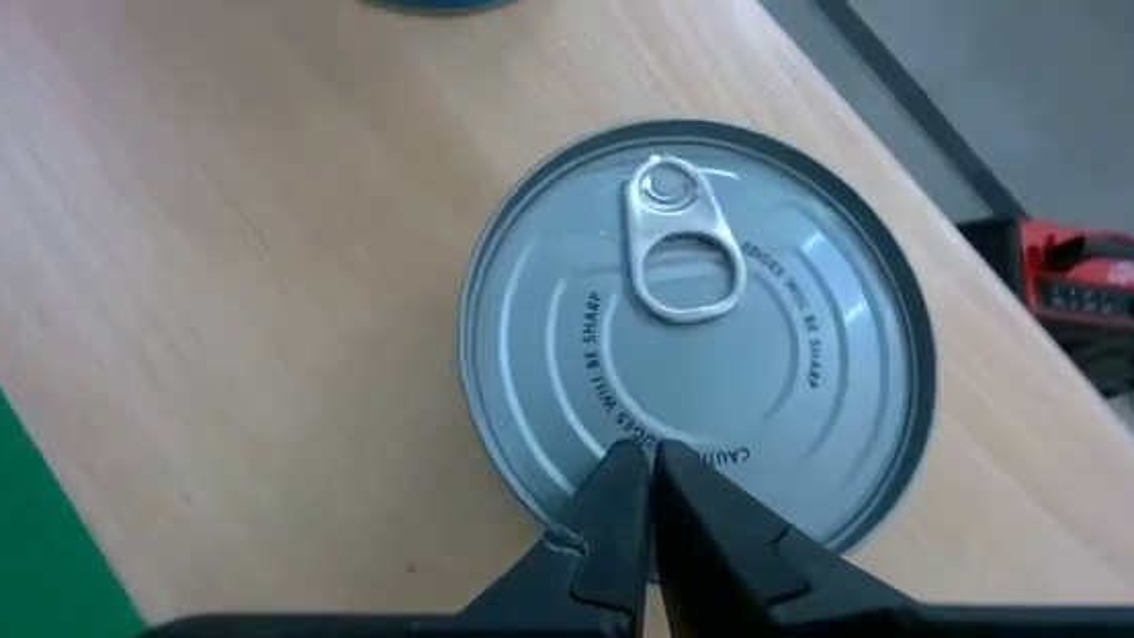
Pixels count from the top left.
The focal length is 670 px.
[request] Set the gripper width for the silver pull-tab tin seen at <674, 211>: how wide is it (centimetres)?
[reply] It's about 1.9cm across.
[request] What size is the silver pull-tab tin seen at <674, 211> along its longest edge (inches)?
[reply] About 1.3in.
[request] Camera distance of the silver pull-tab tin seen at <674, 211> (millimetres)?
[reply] Looks like 129mm.
